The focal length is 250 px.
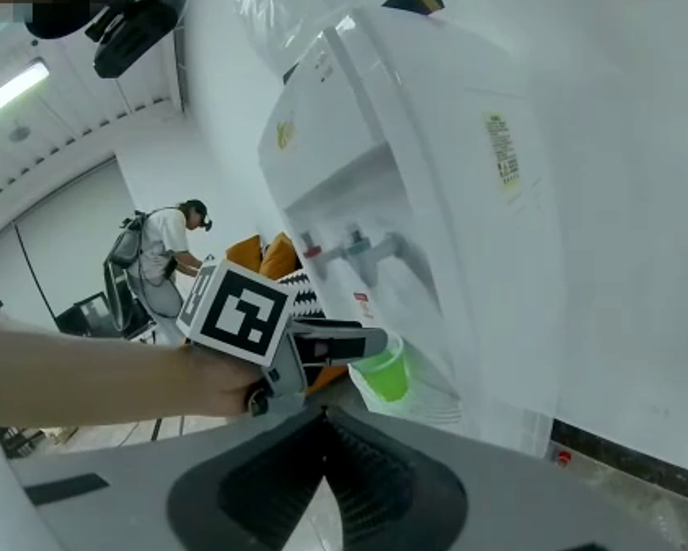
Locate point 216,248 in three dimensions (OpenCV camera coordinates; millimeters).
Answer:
(-1514, -329, 2719)

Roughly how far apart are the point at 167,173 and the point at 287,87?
3.21 m

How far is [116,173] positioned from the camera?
2250 millimetres

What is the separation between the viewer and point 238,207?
2426 mm

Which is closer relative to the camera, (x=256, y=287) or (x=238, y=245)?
(x=256, y=287)

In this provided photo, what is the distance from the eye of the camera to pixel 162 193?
2.44 meters

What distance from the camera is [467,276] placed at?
171 mm

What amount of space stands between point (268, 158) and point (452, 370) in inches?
13.95

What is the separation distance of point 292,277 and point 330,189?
0.56 m

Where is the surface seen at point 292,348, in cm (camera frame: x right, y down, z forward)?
(-4.1, 5.9, 19.2)

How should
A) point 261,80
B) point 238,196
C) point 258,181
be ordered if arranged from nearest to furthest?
point 261,80
point 258,181
point 238,196

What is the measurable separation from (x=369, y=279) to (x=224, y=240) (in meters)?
2.93

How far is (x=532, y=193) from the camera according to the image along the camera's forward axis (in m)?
0.23

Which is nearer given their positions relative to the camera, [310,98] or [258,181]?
[310,98]

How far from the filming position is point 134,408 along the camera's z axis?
0.479 ft

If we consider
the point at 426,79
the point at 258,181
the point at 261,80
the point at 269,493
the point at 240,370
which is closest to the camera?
the point at 269,493

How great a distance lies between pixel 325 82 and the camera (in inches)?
6.54

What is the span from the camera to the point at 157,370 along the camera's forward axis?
157 millimetres

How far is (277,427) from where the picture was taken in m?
0.08

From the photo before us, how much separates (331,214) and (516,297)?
8.84 inches

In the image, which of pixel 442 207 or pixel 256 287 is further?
pixel 256 287

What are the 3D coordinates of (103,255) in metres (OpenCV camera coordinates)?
(-2.911, -0.280, 2.263)

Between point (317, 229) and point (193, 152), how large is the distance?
3191mm
